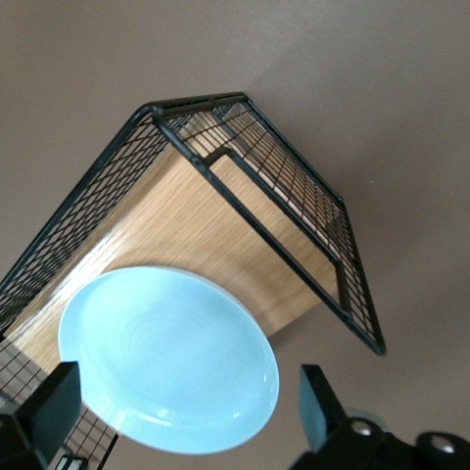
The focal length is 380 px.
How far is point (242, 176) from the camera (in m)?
0.243
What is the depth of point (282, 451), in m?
0.540
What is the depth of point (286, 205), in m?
0.209
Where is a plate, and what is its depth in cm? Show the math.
Location: (178, 366)
Opposite edges: (66, 307), (272, 410)
Span in pixels = sqrt((272 - 66)**2 + (410 - 307)**2) = 230 px
True span ~ 17.4 cm
Distance from the camera = focal length * true span / span in pixels = 380 * 17.4 / 230 = 28.7 cm
